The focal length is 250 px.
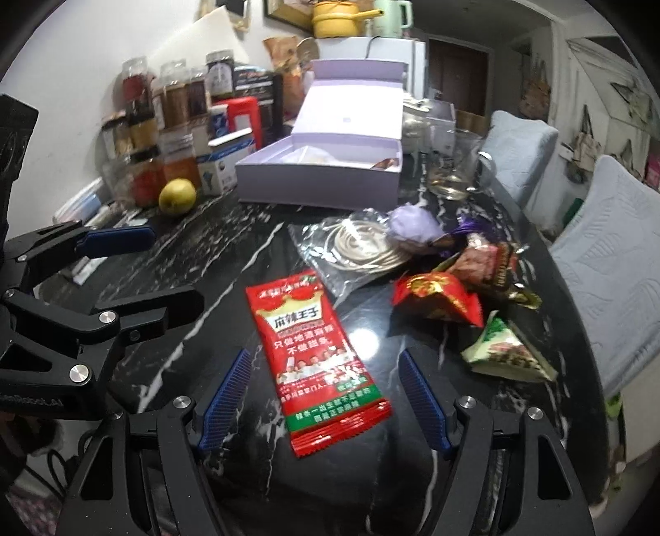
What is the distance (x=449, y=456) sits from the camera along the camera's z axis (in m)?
0.058

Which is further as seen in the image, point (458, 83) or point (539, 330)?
point (458, 83)

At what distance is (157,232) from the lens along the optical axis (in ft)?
0.959

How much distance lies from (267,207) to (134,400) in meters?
0.275

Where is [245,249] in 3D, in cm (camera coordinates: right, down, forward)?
(-8.2, -3.3, 25.3)

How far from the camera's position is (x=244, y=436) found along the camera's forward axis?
0.119m

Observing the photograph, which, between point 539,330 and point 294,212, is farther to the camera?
point 294,212

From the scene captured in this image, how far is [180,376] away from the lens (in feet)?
0.478

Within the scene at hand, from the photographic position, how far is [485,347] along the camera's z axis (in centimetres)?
14.0

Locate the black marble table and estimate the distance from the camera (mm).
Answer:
(206, 256), 247 mm

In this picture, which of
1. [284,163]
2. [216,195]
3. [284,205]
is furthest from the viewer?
[216,195]

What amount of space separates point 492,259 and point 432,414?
0.149m

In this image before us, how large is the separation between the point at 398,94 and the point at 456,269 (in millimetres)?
488

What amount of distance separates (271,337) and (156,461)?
0.117 meters

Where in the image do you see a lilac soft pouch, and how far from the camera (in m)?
(413, 225), 0.211 m

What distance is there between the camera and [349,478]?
103 millimetres

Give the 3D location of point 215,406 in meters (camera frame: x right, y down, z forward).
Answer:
(-0.037, 0.043, 0.073)

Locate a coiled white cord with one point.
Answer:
(363, 248)

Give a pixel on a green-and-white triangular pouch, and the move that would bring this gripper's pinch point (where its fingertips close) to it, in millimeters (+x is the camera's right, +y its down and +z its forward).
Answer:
(507, 351), offset (116, 8, -2)

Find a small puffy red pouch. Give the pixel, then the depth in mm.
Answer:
(437, 299), 159 mm

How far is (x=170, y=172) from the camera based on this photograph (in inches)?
13.00

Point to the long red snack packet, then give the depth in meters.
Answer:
(320, 363), 0.145 meters

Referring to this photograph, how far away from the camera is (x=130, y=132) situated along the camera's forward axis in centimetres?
32.3
